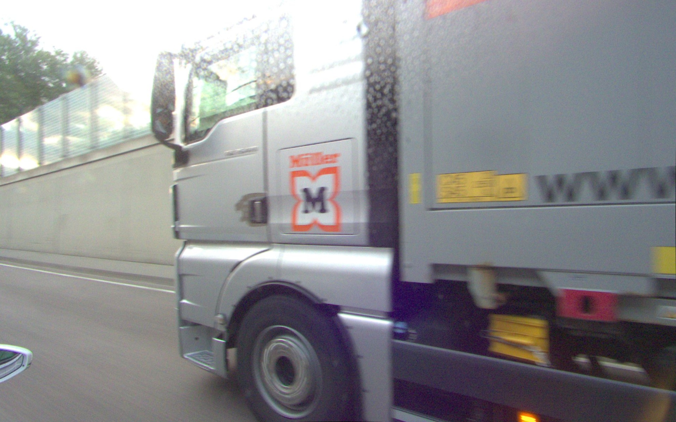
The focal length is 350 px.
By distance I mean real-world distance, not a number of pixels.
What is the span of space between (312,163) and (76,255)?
14.3 meters

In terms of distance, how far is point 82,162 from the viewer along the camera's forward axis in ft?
44.6

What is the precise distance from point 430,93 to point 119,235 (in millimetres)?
13097

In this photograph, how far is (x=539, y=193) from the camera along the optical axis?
4.82ft

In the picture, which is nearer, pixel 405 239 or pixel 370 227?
pixel 405 239

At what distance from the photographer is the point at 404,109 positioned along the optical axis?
2.03 meters

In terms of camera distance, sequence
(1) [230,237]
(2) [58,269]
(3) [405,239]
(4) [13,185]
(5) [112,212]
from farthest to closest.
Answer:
(4) [13,185] > (5) [112,212] > (2) [58,269] > (1) [230,237] > (3) [405,239]

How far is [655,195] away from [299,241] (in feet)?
5.56

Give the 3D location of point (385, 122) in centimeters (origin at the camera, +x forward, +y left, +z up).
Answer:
(200, -27, 53)

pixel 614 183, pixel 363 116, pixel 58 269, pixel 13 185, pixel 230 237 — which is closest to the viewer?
pixel 614 183

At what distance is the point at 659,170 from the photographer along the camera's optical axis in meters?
1.30

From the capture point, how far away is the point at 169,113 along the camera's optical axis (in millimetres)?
2732

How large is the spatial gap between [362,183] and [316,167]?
33 centimetres

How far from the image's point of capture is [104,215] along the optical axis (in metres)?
12.5

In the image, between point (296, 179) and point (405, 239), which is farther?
point (296, 179)

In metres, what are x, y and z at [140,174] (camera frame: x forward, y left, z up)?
(11.38, 6.52, 1.36)

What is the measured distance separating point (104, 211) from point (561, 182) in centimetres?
1454

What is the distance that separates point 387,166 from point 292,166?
23.8 inches

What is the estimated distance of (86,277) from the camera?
29.2 feet

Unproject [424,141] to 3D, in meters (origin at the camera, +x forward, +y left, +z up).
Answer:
(1.67, -0.42, 0.35)

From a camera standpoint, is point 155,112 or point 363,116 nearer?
point 363,116

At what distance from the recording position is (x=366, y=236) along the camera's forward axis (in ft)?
6.74

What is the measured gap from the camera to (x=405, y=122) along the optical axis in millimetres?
1935
